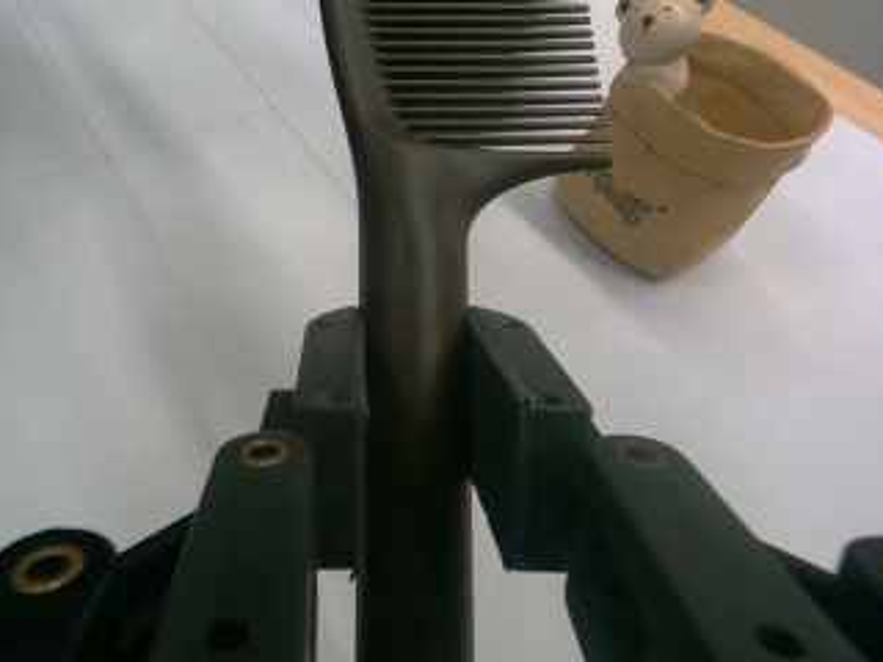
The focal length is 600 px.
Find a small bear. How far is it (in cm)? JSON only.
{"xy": [666, 39], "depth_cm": 21.4}
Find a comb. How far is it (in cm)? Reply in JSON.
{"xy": [467, 75], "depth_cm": 8.9}
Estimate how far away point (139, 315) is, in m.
0.245
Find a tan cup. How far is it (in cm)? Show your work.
Location: (705, 144)
Edges: (617, 84), (751, 207)
Apparent span = sqrt((751 - 617)**2 + (207 - 84)**2) = 182 px
Actual span ~ 7.1 cm
Distance from the camera = focal length * actual span / apparent span = 600 * 7.1 / 182 = 23.4 cm
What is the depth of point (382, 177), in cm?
8.6
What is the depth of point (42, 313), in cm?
24.3
